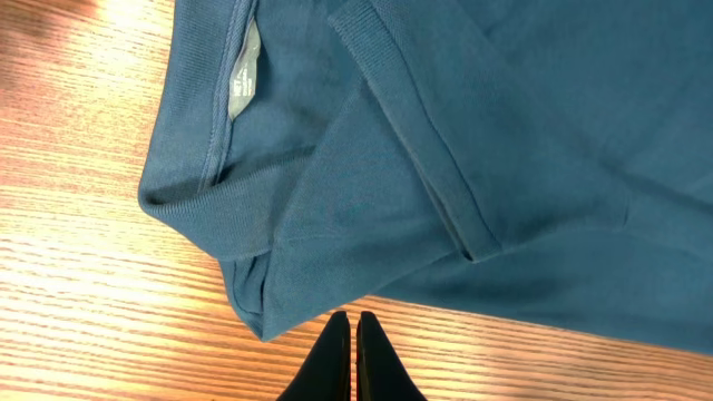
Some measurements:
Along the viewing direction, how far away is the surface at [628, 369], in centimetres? The depth is 31 centimeters.
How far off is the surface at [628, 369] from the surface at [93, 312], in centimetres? The distance is about 41 centimeters.
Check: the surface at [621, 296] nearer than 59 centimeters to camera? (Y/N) Y
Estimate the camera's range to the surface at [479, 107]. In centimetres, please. Close to 21 centimeters.
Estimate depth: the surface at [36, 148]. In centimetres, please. About 19 centimeters from the camera.
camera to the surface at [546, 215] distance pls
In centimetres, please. Estimated at 24 centimeters.
